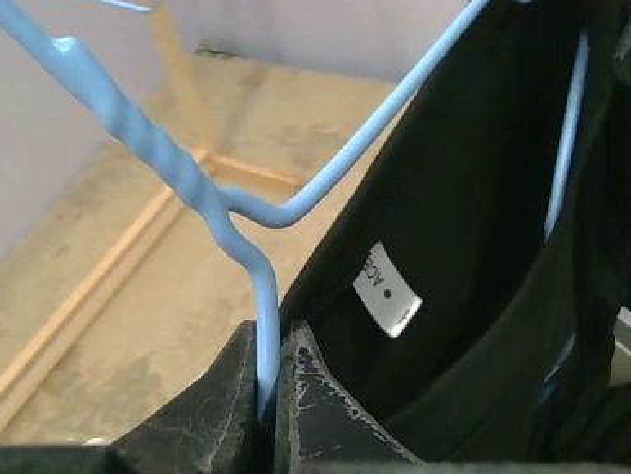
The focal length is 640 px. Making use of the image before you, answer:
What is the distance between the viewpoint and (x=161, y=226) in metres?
0.770

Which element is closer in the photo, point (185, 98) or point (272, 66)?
point (185, 98)

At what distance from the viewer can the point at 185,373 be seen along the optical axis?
2.138 ft

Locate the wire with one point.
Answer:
(174, 174)

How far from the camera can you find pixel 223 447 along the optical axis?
0.258ft

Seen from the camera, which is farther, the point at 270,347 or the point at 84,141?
the point at 84,141

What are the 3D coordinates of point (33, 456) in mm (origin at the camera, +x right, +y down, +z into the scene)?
(-15, 12, 34)

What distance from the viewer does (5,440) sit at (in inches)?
25.03

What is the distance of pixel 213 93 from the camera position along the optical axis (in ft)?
3.106

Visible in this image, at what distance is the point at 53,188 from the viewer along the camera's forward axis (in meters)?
0.850

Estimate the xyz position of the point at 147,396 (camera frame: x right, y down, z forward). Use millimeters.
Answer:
(-169, 161, 642)

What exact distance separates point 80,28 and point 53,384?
459 mm

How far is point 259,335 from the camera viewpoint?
0.413 ft

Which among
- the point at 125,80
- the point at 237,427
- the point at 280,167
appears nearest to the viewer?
the point at 237,427

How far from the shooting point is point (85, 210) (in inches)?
32.74

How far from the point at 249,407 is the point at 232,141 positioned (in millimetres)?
799

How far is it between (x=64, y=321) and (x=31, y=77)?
0.316 m

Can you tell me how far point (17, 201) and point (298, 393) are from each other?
803mm
